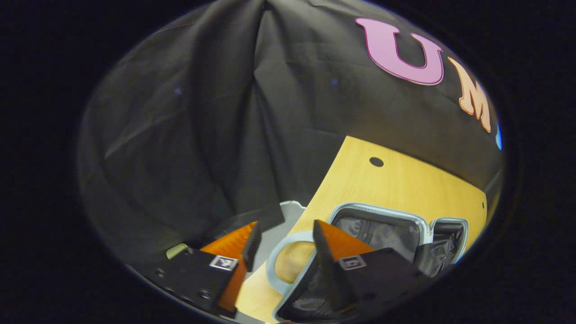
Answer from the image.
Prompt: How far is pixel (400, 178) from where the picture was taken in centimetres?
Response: 36.0

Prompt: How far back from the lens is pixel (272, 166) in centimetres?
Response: 76.0

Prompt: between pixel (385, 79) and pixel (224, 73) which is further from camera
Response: pixel (224, 73)

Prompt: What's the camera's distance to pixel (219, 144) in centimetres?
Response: 49.9

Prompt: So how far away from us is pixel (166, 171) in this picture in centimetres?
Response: 35.6

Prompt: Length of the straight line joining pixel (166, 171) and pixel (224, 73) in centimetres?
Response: 42.8

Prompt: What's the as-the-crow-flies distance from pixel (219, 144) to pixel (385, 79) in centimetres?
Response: 65.2

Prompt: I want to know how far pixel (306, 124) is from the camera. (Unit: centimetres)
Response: 59.9

